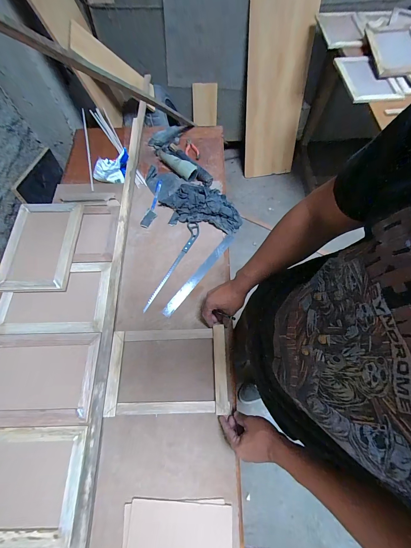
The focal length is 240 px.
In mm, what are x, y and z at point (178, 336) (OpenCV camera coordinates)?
(-72, 167, 634)

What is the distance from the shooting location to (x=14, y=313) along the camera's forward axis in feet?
2.14

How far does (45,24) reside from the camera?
784mm

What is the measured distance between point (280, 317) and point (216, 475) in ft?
1.38

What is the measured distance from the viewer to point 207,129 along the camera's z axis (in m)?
0.96

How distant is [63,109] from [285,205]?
140.0cm

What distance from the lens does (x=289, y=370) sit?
329 mm

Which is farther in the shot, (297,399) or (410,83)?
(410,83)

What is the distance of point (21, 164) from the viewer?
1.05 metres

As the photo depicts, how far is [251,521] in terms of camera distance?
1060mm

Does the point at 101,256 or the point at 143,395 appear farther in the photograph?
the point at 101,256

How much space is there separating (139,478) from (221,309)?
414 millimetres

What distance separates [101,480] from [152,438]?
0.12 metres

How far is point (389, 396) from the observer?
0.663ft

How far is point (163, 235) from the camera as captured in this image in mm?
775

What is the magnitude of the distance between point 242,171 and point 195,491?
1.88 m

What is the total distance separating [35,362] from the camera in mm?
612

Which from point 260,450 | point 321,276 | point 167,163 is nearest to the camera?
point 321,276

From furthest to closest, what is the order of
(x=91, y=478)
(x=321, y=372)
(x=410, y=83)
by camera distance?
(x=410, y=83) → (x=91, y=478) → (x=321, y=372)

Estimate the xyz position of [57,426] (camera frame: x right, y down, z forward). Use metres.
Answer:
(-0.343, 0.353, 0.551)

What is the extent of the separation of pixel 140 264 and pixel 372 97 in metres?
1.15

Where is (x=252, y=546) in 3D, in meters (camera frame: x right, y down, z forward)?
(0.198, 1.151, 1.004)
